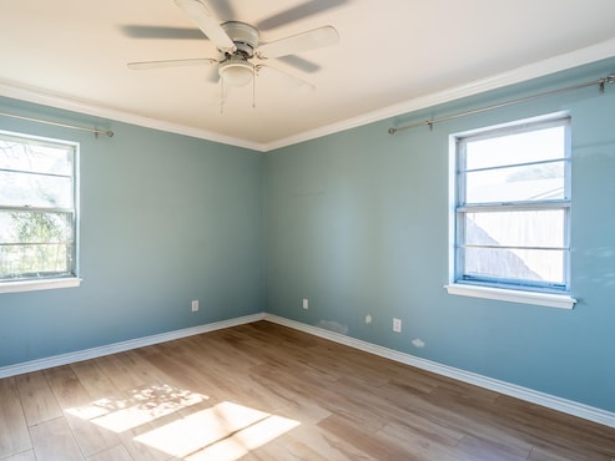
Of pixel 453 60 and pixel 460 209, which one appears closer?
pixel 453 60

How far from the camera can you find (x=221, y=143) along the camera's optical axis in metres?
4.29

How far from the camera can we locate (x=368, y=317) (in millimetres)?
3627

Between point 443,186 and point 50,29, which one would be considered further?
point 443,186

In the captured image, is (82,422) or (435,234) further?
(435,234)

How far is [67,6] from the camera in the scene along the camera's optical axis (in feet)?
5.81

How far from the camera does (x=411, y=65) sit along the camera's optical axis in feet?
8.56

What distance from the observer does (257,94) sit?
2.99 meters

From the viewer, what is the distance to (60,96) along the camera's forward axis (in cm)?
291

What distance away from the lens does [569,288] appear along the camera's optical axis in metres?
2.58

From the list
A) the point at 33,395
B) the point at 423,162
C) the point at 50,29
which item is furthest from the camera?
the point at 423,162

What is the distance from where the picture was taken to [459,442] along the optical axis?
2.12 meters

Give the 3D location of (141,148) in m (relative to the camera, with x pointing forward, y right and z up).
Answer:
(3.54, -1.83, 0.89)

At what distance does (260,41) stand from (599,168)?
2411mm

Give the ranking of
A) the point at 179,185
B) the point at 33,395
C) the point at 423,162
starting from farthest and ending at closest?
the point at 179,185
the point at 423,162
the point at 33,395

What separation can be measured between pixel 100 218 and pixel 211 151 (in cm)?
156

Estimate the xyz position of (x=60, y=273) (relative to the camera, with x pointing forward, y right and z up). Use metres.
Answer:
(3.07, -2.41, -0.42)

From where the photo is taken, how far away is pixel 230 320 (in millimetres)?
4372

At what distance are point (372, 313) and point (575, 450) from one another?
5.87 ft

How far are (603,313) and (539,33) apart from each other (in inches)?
73.6

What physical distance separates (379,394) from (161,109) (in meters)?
3.29

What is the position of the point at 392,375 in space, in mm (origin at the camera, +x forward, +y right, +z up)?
(3042, 731, -1285)

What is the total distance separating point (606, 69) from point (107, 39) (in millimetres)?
3283
